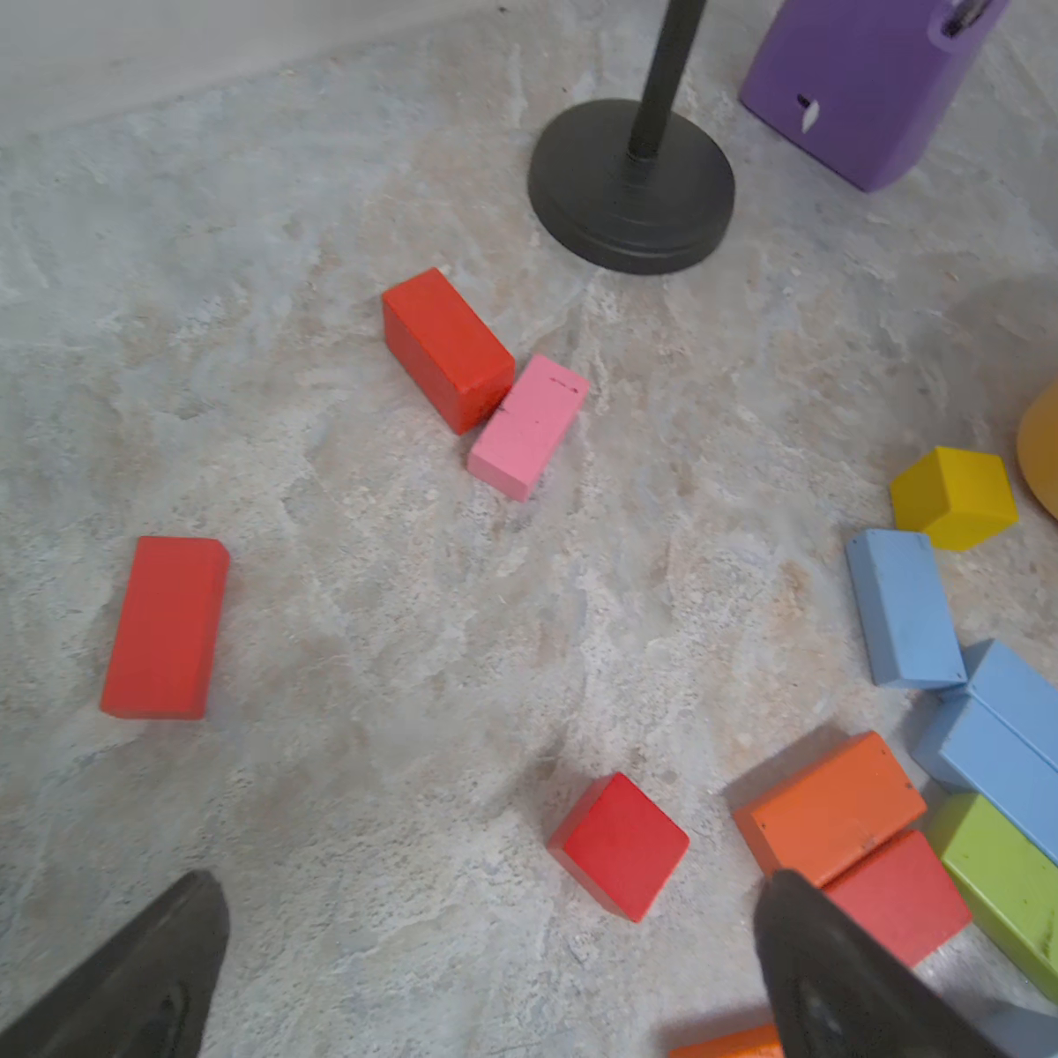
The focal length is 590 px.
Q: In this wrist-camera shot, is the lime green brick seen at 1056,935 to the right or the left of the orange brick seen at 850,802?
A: right
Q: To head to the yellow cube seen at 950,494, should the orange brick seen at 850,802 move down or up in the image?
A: up
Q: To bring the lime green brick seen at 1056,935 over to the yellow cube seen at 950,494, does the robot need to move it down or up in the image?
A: up
